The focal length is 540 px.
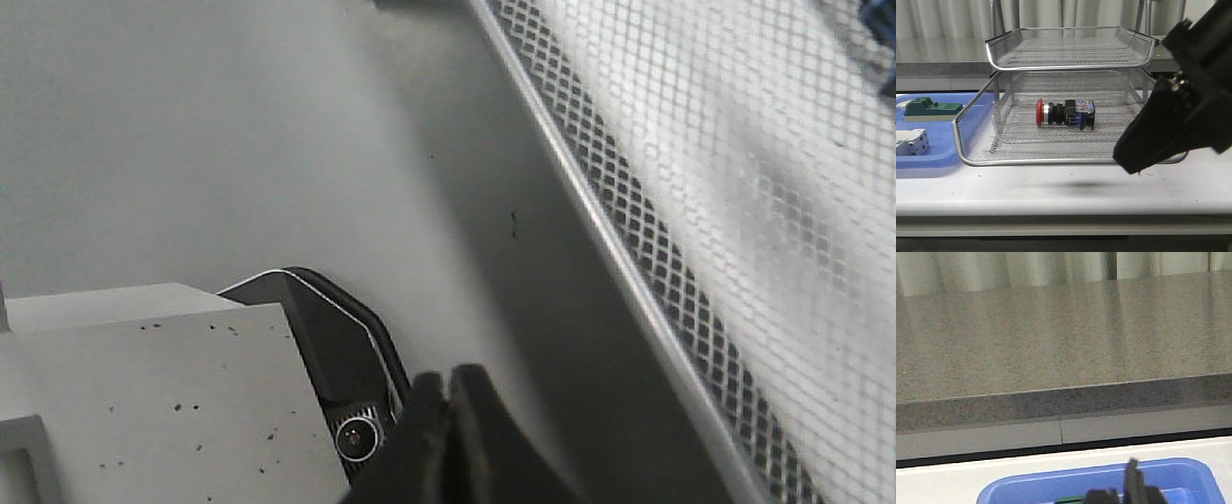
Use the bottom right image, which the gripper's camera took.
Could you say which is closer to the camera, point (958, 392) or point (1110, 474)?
point (1110, 474)

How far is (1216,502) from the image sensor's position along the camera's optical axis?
544 millimetres

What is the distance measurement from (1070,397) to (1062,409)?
0.84 inches

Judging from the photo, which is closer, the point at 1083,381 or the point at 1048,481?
the point at 1048,481

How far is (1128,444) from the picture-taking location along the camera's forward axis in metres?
0.745

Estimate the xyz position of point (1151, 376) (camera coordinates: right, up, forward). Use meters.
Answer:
(0.115, 0.002, 0.704)

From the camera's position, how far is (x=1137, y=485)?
11.4cm

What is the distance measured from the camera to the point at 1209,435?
2.406ft

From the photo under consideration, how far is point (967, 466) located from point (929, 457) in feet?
0.200

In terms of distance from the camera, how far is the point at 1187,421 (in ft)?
2.380

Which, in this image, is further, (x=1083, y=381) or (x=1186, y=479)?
(x=1083, y=381)

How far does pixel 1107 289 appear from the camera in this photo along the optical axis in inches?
45.33

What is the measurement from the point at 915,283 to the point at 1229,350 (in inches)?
29.02

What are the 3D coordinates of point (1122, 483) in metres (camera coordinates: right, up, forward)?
(0.067, -0.123, 0.624)

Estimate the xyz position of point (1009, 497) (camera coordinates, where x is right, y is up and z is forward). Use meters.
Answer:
(-0.062, -0.137, 0.622)

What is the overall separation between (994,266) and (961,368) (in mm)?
459

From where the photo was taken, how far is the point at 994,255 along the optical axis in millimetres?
1201

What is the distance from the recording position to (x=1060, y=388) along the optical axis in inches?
27.74

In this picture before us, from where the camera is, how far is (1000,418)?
72.3 centimetres
